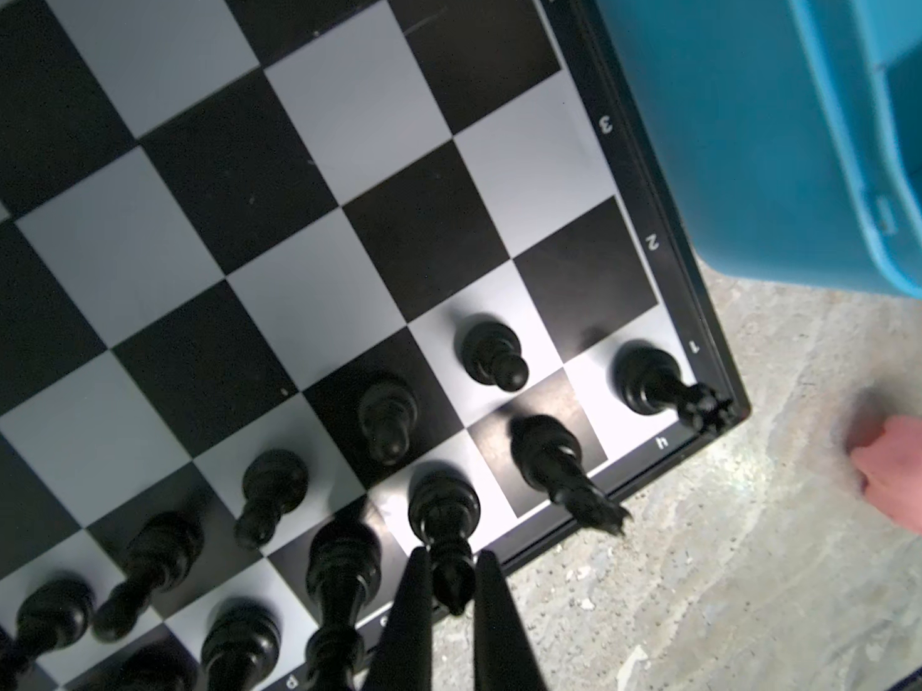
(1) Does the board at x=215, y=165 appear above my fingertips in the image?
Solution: Yes.
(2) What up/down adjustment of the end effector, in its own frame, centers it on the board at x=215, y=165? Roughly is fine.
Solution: 8 centimeters up.
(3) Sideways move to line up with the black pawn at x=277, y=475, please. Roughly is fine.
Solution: 4 centimeters to the left.
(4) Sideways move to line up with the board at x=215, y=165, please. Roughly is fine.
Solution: 5 centimeters to the left.
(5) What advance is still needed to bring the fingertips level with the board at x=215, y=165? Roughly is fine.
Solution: 4 centimeters.
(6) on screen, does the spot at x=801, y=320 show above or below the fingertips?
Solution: Above.
